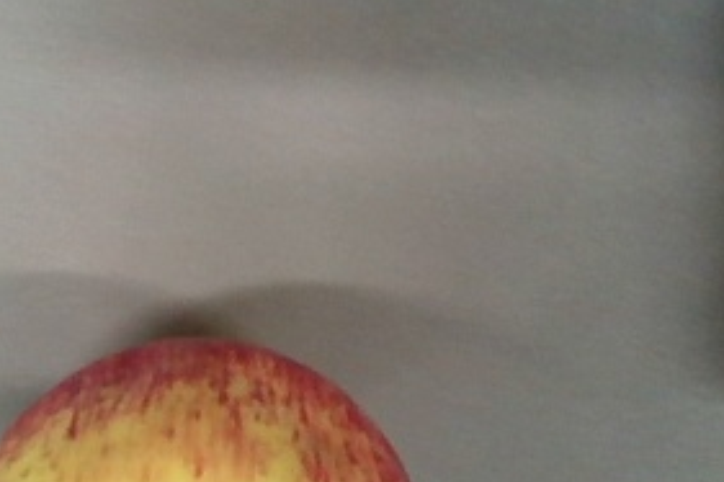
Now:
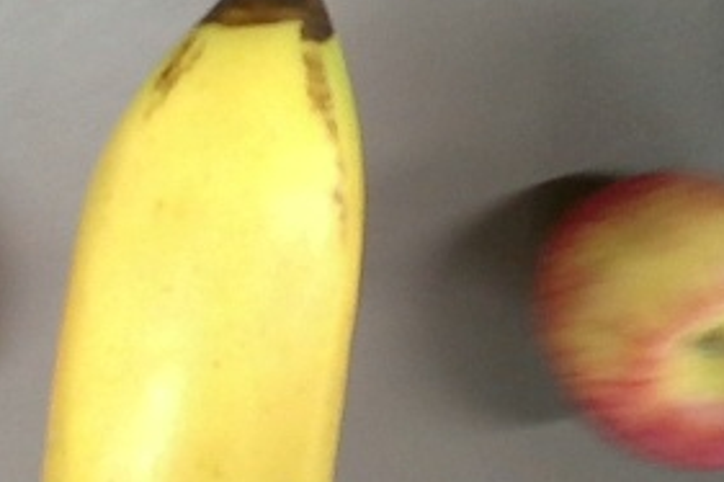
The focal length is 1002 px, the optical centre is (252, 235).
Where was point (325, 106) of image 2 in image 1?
moved
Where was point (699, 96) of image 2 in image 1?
[610, 153]
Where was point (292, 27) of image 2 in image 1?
moved
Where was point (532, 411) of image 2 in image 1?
out of view
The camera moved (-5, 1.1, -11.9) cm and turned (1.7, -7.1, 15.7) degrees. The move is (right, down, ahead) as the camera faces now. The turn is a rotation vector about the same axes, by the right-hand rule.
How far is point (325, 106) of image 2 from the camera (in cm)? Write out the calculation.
Match in image 1: it moved, so can't triangulate
Depth ≈ 12.7 cm
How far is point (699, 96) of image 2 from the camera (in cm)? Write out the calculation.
Match in image 1: (610, 153)
Lens distortion: small
With the camera's turn undone = (610, 153) rotated by (-1.7, 7.1, -15.7) degrees = (720, 63)
Parallax in y = 63 − 96 = -33 px
Pixels from centre = 63 − 235 = -172 px
Depth = (focal length × move down − pixels from centre × move ahead) / parallax = (1002 × 1.1 − (-172) × (-11.9)) / (-33) = (1102.2 − 2046.8) / (-33) = -944.6 / (-33) = 28.6 cm
